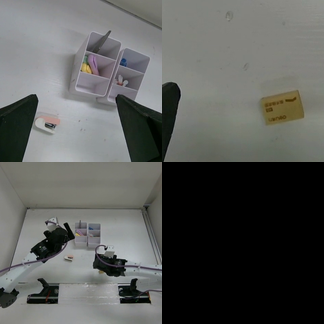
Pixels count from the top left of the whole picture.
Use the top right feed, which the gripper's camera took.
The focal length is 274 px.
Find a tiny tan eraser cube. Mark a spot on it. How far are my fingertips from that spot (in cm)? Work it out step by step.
Where the fingertips would meet: at (255, 87), depth ≈ 14.9 cm
Tiny tan eraser cube: at (282, 107), depth ≈ 22.2 cm
Ahead = object depth − fingertip depth = 22.2 − 14.9 = 7.3 cm
Right of the fingertips ≈ 2.0 cm
Down from the fingertips ≈ 2.5 cm
Total distance = √(ahead² + right² + down²) = √(7.3² + 2.0² + 2.5²) = 8.0 cm
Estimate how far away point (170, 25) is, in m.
0.242
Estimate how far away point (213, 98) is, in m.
0.242
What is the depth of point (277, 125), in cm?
23.6
